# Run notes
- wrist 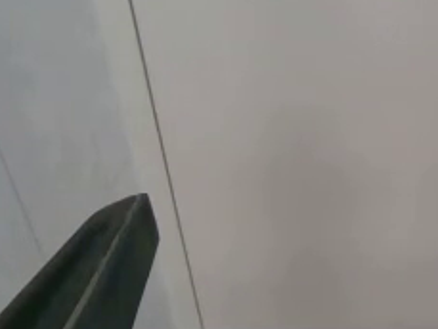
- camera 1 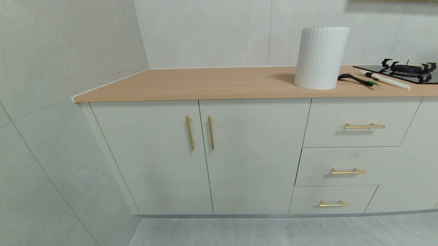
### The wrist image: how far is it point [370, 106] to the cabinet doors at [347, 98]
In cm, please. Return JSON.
{"estimate_cm": 2.4}

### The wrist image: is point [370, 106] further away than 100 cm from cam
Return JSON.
{"estimate": false}

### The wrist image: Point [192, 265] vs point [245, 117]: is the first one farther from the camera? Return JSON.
{"estimate": true}

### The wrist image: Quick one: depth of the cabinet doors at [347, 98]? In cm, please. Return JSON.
{"estimate_cm": 62.1}

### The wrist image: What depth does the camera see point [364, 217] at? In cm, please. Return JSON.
{"estimate_cm": 69.0}

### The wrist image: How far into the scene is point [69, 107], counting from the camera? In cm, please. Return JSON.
{"estimate_cm": 58.3}

